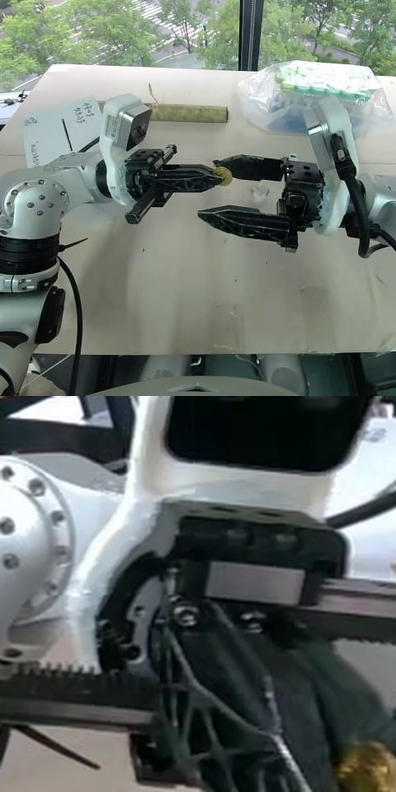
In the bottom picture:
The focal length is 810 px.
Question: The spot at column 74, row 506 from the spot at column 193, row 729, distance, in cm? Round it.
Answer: That's roughly 16 centimeters.

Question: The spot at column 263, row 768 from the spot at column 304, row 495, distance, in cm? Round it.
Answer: That's roughly 9 centimeters.

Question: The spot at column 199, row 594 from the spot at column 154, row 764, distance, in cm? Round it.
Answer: That's roughly 4 centimeters.

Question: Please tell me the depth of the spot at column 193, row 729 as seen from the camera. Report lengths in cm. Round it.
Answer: Its depth is about 14 centimeters.

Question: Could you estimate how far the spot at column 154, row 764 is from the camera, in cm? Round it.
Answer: Depth: 18 centimeters.

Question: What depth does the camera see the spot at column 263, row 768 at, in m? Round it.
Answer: Somewhere near 0.11 meters.

